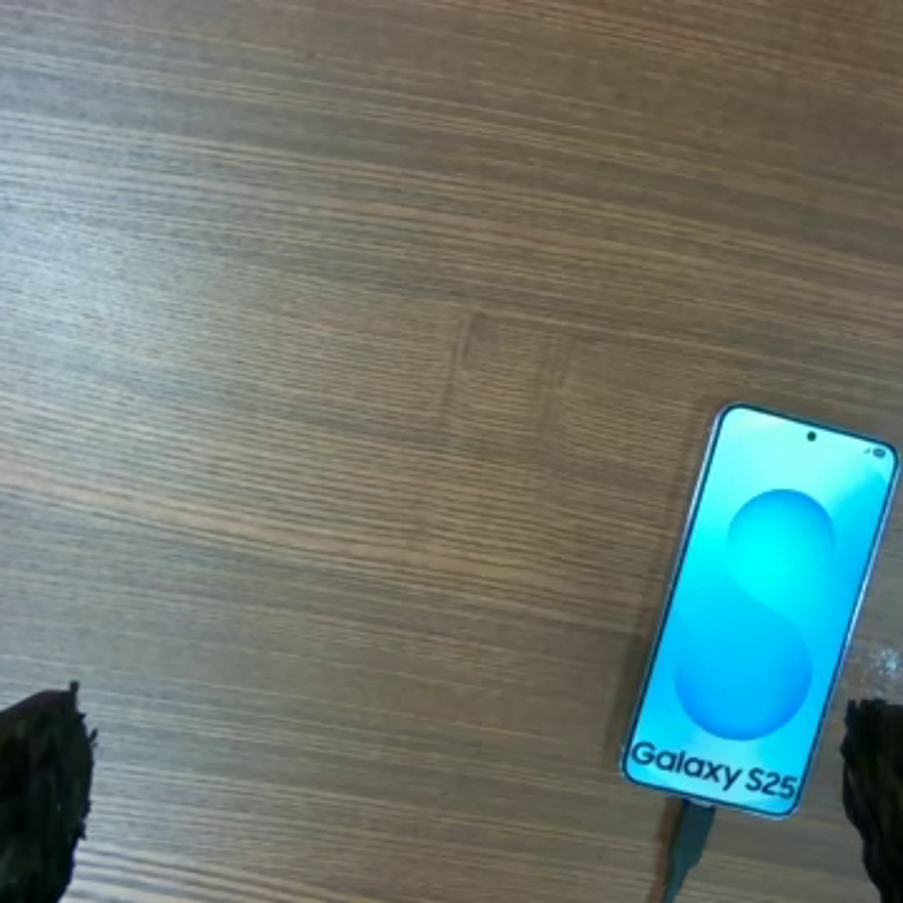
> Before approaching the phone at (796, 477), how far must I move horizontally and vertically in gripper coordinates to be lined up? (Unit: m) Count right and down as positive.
0.115, 0.066
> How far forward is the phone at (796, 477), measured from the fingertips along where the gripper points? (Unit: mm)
192
